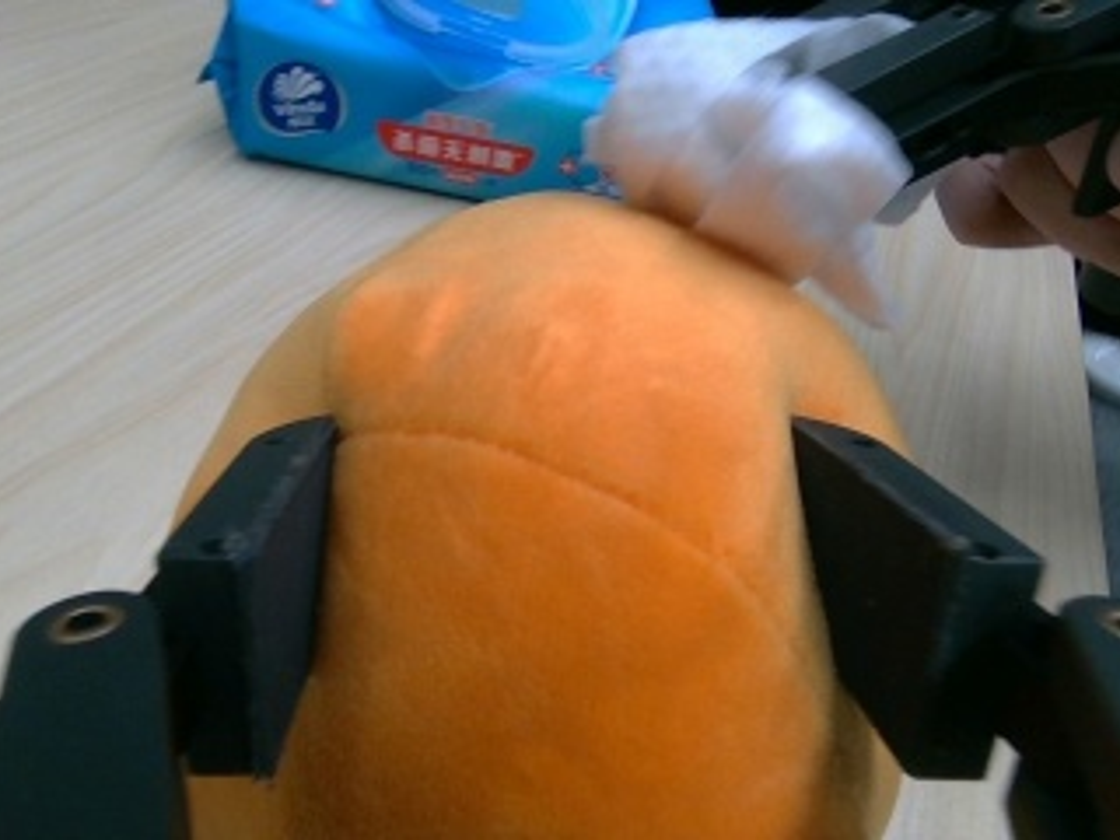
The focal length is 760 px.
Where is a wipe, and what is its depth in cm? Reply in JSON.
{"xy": [743, 148], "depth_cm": 10.3}
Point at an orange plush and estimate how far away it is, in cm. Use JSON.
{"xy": [572, 579], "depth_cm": 7.6}
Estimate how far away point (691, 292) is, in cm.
8.7
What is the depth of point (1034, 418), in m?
0.259
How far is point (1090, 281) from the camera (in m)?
0.195
